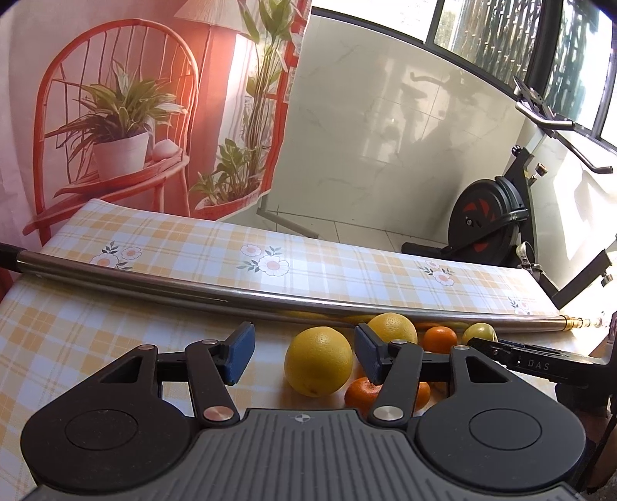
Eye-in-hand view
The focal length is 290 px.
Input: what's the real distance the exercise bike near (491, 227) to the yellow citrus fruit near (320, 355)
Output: ~1165 millimeters
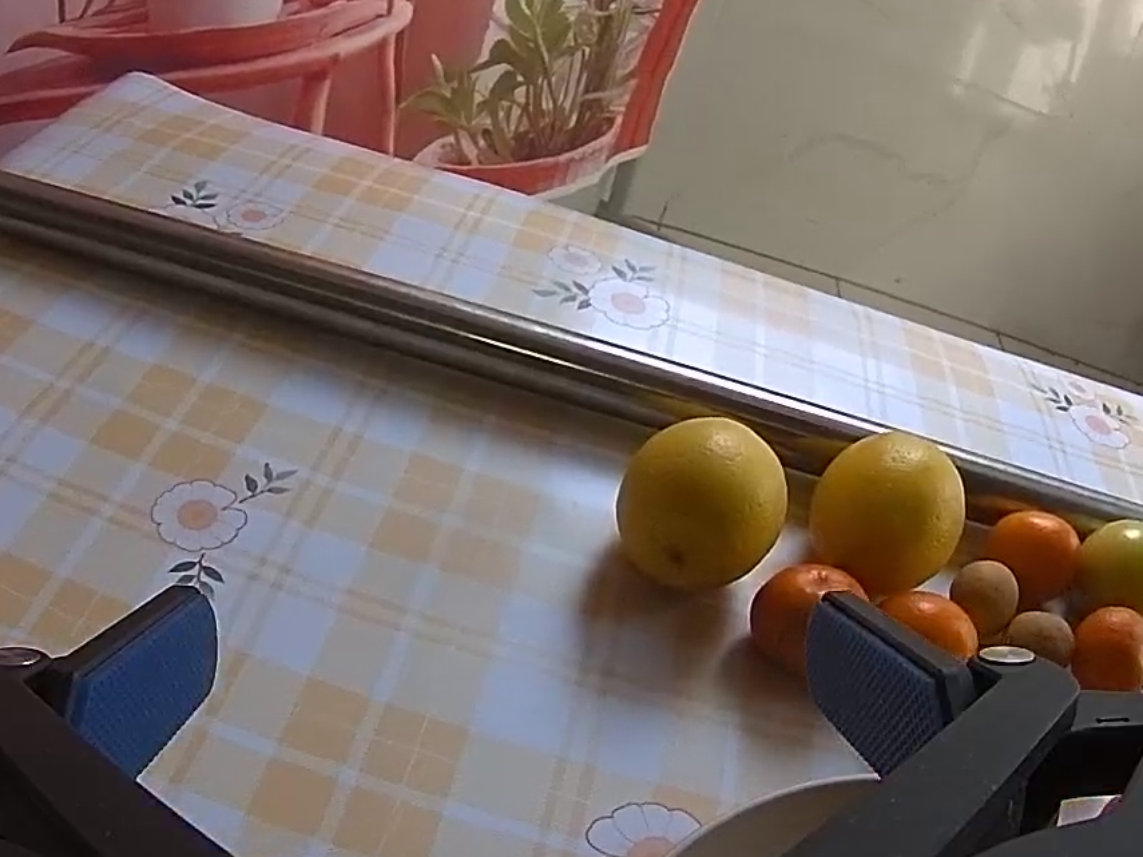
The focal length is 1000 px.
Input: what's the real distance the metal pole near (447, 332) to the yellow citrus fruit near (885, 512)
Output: ~176 millimeters
